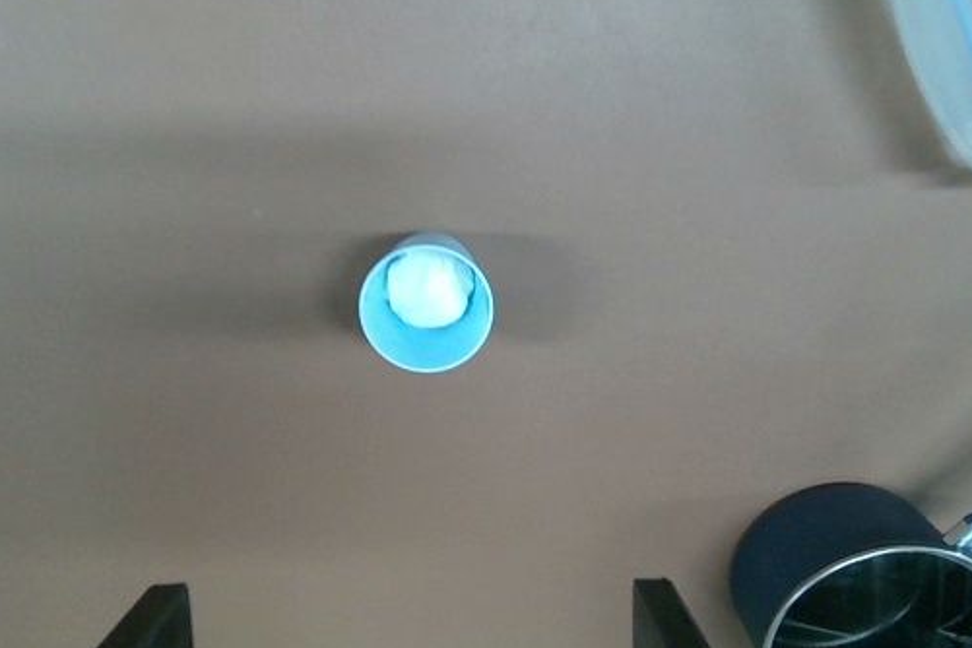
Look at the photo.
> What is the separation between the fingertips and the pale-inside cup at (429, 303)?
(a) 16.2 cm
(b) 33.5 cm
b
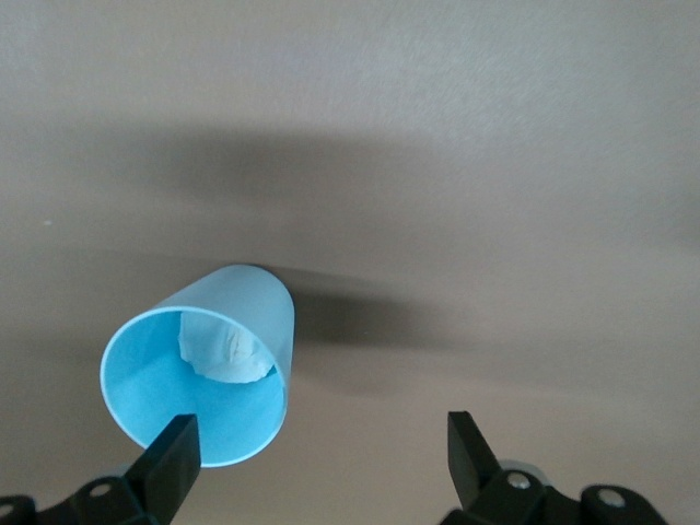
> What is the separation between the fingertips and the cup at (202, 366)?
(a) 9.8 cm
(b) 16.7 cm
a
